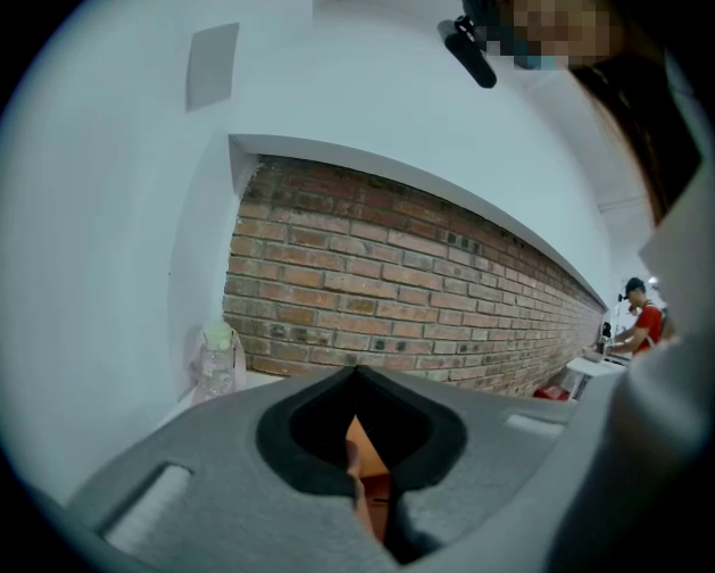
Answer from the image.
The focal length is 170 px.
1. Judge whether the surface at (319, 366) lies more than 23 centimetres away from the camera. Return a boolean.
True
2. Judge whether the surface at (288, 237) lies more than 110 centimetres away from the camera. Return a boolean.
False
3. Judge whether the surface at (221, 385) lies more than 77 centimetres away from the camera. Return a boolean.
False
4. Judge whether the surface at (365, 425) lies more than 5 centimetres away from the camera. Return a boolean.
True
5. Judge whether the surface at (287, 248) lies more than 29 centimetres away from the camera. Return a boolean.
True
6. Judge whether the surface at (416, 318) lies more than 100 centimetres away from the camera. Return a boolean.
False
